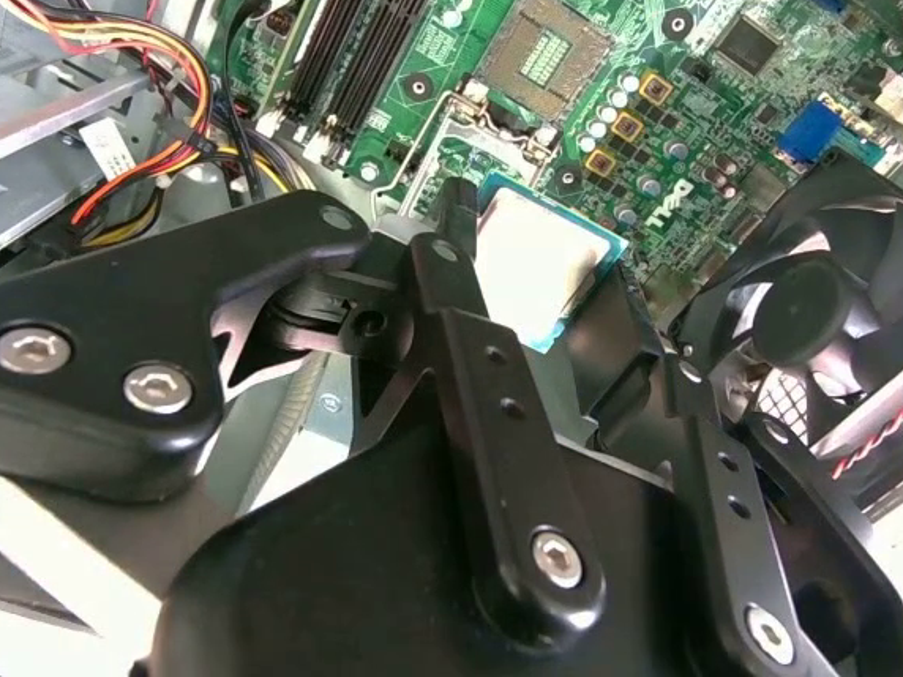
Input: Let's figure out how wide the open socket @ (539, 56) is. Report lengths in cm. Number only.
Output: 4.1
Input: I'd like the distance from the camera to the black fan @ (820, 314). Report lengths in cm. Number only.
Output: 18.8
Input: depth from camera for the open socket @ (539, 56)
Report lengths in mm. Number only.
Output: 249
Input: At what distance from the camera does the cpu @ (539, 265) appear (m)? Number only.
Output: 0.153
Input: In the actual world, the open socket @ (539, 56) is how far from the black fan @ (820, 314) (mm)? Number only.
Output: 143
